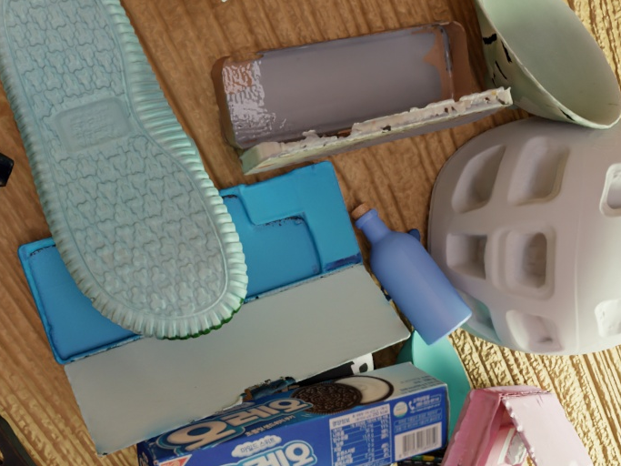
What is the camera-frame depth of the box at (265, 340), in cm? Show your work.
Opposite edges: (51, 350), (360, 251)
Real size across the line of sight: about 24.4 cm
Apparent size = sqrt((360 - 51)^2 + (350 - 251)^2) = 324 px
Focal length: about 830 px
Depth = focal length * real size / apparent size = 830 * 24.4 / 324 = 62.5 cm
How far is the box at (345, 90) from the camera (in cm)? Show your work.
Opposite edges: (229, 143), (505, 88)
Real size across the line of sight: about 22.1 cm
Apparent size = sqrt((505 - 229)^2 + (143 - 88)^2) = 281 px
Depth = focal length * real size / apparent size = 830 * 22.1 / 281 = 65.3 cm
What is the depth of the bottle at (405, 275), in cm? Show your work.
Opposite edges: (361, 204), (449, 334)
Real size across the line of sight: about 13.2 cm
Apparent size = sqrt((449 - 361)^2 + (334 - 204)^2) = 157 px
Depth = focal length * real size / apparent size = 830 * 13.2 / 157 = 69.8 cm
